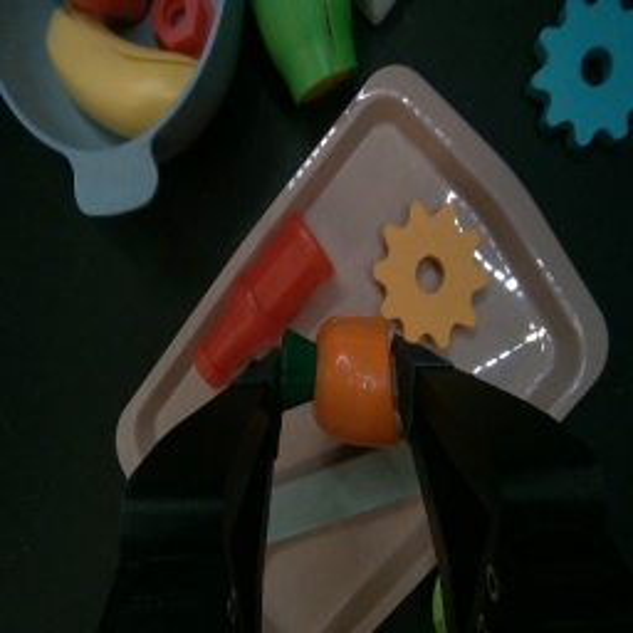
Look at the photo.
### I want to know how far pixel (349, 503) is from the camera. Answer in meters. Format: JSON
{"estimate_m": 0.195}

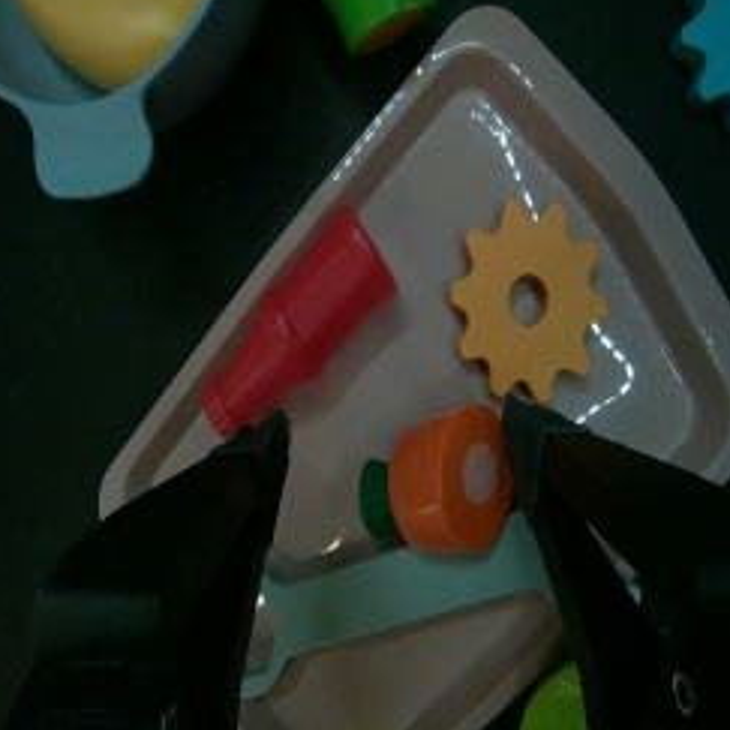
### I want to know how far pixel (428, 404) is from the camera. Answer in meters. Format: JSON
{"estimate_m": 0.173}

